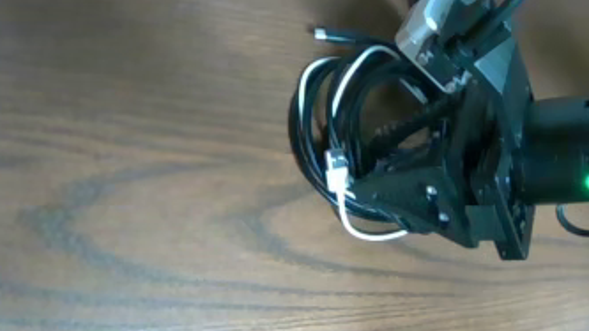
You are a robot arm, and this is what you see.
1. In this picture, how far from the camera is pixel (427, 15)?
In this image, the depth of pixel (427, 15) is roughly 26.1 centimeters.
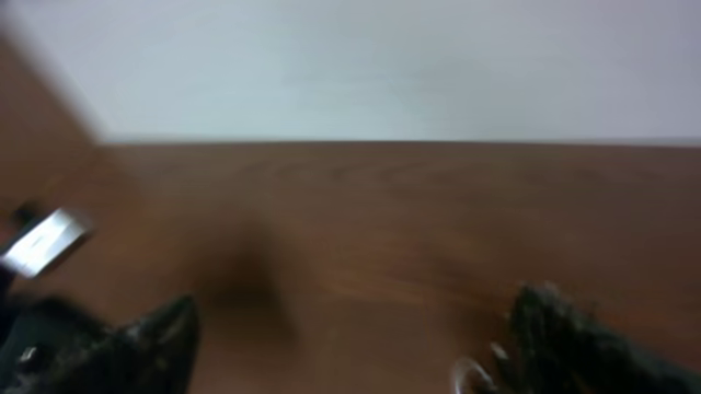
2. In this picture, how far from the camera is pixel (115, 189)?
In this image, the depth of pixel (115, 189) is roughly 78.9 centimeters.
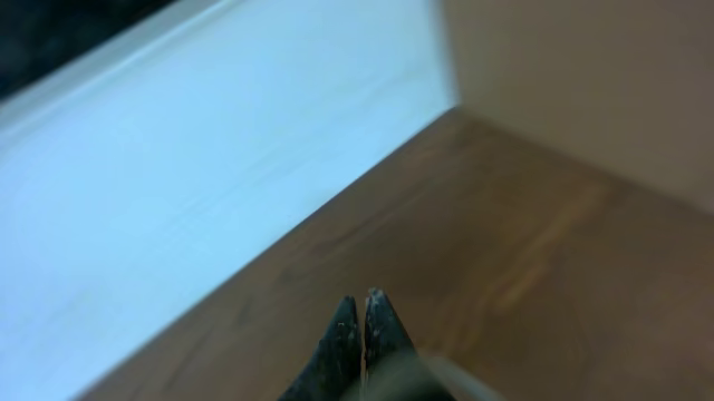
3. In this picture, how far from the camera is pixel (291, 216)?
In this image, the depth of pixel (291, 216) is roughly 64.6 centimeters.
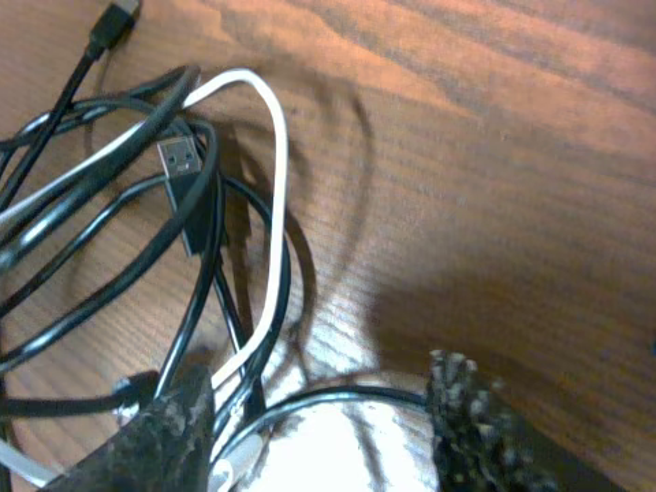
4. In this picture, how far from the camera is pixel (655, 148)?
In this image, the depth of pixel (655, 148) is roughly 12.2 centimeters.
